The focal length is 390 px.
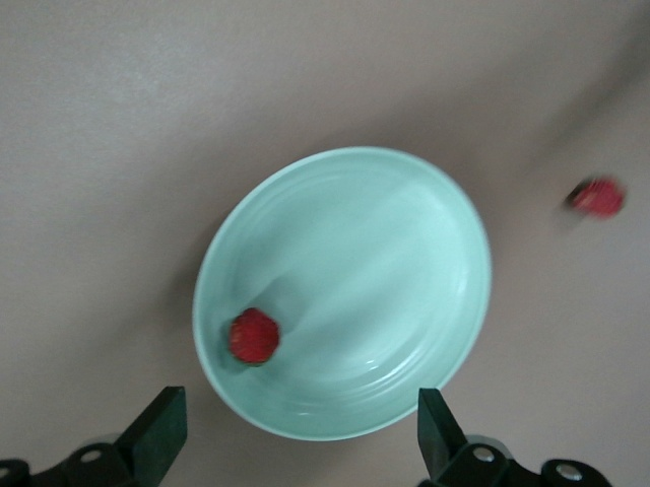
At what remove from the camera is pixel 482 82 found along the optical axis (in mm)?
265

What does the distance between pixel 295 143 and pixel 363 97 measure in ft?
0.169

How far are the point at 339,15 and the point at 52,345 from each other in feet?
0.832

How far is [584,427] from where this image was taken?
391mm

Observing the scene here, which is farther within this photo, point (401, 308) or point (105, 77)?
point (401, 308)

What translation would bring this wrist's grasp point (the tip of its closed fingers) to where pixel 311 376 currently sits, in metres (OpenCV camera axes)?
(-0.001, 0.028, 0.111)

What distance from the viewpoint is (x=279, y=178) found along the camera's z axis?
21.7cm

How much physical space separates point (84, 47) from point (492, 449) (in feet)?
0.801

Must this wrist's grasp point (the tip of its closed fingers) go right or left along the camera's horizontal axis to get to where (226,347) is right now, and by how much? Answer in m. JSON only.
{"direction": "left", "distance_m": 0.052}

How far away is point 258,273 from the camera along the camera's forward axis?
0.247 meters

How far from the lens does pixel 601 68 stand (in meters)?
0.291

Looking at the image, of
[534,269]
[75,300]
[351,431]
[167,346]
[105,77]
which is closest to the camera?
[105,77]

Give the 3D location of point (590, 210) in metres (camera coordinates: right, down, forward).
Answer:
(0.209, -0.030, 0.311)

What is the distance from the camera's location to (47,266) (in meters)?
0.214

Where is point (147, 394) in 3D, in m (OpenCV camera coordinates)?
(-0.115, 0.093, 0.249)

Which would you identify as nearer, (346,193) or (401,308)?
(346,193)

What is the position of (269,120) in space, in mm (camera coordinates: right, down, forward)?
(-34, -75, 230)

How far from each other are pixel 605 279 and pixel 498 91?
0.204m

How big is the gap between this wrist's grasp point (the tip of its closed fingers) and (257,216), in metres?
0.110

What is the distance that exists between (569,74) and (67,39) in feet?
1.044

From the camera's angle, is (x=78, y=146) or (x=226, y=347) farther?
(x=226, y=347)

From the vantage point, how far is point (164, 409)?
0.131 m

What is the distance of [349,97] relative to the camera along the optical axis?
0.791 feet

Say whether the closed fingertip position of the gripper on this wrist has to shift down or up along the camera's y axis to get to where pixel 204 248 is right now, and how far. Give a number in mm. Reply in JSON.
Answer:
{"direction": "up", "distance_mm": 62}

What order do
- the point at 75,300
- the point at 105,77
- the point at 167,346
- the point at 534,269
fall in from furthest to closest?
the point at 534,269 → the point at 167,346 → the point at 75,300 → the point at 105,77

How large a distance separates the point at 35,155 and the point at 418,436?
22.6 cm

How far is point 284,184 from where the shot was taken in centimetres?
22.6
